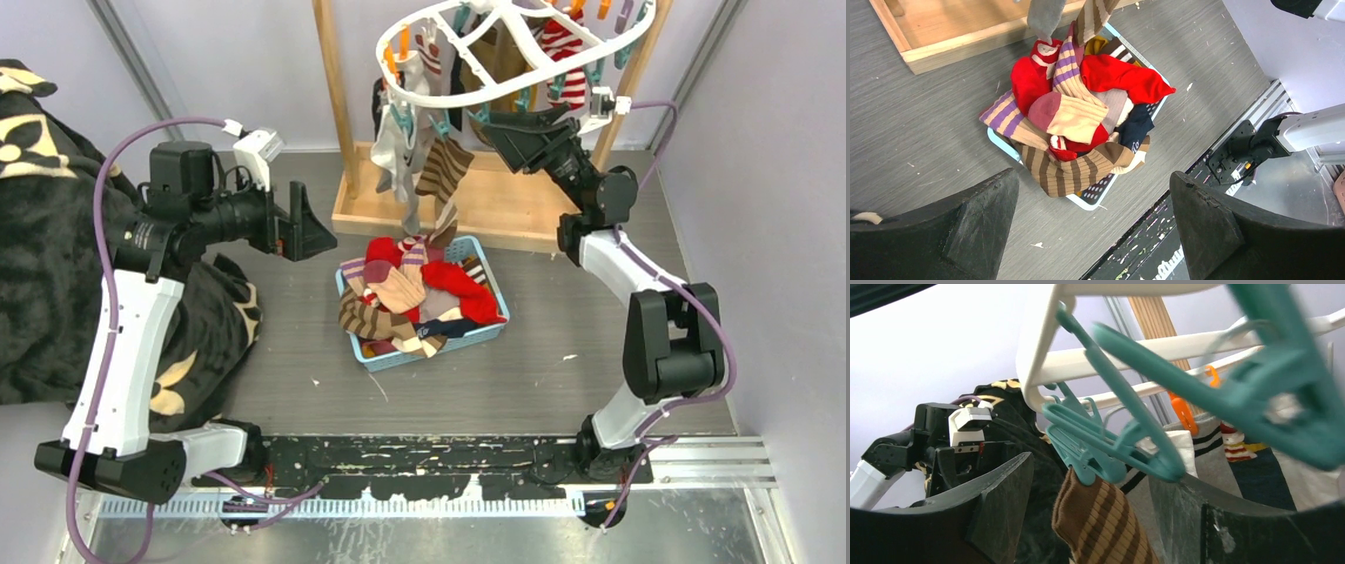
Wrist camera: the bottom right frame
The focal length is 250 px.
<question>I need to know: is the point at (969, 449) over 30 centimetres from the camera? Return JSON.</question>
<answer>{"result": true}</answer>
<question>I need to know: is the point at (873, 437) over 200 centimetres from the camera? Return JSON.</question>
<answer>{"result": false}</answer>
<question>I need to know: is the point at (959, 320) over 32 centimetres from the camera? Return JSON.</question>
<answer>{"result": true}</answer>
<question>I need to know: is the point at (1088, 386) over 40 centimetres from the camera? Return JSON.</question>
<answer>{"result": true}</answer>
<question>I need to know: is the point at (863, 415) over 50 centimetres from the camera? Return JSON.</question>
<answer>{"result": true}</answer>
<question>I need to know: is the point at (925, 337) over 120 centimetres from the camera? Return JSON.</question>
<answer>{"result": false}</answer>
